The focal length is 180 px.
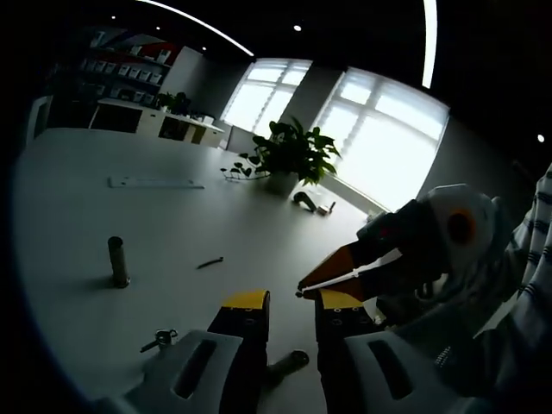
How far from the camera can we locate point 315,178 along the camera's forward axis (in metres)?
0.818

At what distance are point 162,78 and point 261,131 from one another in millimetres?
3331

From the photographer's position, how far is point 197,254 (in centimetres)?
27.4

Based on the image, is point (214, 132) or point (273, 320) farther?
point (214, 132)

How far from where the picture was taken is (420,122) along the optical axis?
181.6 cm

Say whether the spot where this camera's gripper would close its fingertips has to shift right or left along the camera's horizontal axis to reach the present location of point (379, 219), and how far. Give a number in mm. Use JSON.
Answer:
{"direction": "right", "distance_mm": 75}

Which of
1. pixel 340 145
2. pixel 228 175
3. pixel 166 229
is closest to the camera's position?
pixel 166 229

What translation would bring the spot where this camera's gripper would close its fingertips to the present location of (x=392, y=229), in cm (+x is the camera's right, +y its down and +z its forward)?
(8.5, -4.2, 2.3)

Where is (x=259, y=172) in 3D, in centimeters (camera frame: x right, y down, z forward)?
(-16.9, -21.6, 101.7)

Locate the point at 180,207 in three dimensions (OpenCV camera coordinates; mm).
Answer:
(-243, -8, 359)

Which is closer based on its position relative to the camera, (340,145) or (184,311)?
(184,311)

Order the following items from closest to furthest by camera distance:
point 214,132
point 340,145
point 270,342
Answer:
point 270,342 → point 340,145 → point 214,132

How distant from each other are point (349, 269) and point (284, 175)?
2.348ft

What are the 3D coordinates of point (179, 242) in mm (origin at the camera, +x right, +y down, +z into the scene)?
(-188, 55, 272)

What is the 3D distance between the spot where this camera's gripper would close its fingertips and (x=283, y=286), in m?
0.211

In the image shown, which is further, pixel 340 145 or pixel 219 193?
pixel 340 145

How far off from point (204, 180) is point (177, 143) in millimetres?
467

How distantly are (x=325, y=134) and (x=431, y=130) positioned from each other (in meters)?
1.597

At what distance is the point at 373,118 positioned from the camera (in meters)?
2.147

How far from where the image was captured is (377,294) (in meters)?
0.123

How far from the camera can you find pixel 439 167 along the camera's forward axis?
172.1cm

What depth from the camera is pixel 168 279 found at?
0.649ft

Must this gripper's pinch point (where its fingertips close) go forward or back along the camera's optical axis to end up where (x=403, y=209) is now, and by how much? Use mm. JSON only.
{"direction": "forward", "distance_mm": 27}

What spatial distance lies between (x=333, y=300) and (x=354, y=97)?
9.653 feet

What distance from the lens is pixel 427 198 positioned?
12.5 cm

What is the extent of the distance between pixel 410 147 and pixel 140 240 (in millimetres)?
2679

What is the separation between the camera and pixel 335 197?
5.612 ft
